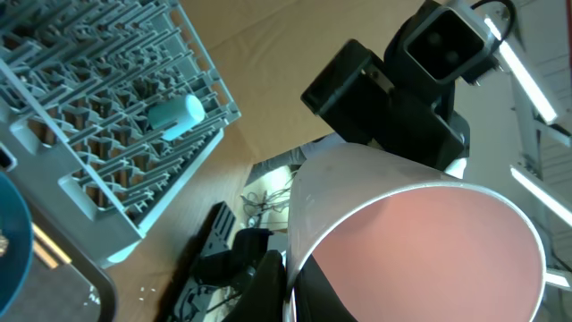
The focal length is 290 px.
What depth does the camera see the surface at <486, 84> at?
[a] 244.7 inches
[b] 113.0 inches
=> [b]
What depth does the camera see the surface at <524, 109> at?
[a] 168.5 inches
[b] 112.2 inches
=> [b]
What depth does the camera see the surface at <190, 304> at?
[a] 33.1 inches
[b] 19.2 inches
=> [b]
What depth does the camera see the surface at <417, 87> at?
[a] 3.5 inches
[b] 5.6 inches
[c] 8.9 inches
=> [c]
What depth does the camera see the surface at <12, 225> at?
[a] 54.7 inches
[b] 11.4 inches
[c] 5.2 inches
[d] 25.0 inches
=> [b]
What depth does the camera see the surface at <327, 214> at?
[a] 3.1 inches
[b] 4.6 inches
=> [a]
